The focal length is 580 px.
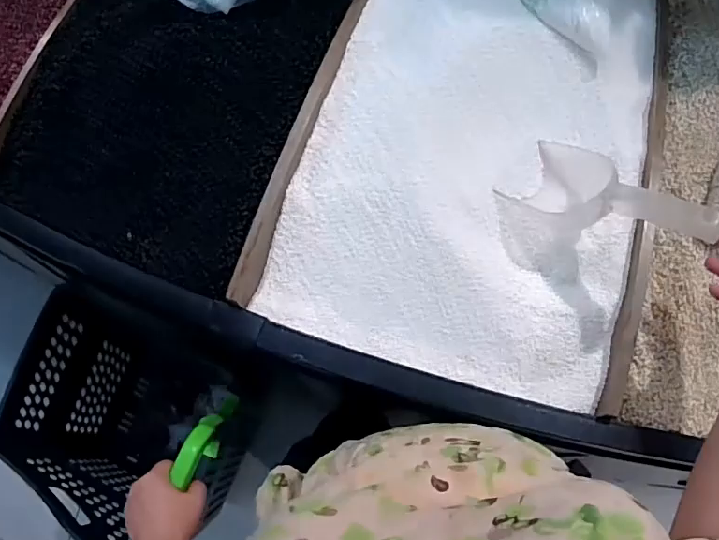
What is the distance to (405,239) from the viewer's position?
58.6 centimetres

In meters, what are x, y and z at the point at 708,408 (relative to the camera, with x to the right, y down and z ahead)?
(0.389, 0.174, 0.553)

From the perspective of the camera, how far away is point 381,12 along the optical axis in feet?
2.21

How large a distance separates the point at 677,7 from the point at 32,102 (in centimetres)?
94.7

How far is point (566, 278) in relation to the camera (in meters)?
0.59

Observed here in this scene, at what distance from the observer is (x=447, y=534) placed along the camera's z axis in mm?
295

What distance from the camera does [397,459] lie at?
0.42 metres

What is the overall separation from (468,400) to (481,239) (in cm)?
16.7

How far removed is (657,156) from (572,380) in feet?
0.90

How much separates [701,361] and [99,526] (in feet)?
3.03

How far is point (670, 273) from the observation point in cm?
58.7

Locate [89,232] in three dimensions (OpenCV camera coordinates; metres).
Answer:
(-0.326, -0.035, 0.639)

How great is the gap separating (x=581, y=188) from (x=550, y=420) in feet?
0.84

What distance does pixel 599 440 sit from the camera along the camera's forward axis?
53.5 cm

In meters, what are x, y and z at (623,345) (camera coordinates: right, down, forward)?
(0.269, 0.086, 0.545)

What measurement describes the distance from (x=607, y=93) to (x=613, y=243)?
0.601 feet

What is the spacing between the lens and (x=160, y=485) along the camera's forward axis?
0.55m

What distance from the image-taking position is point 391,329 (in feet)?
1.94
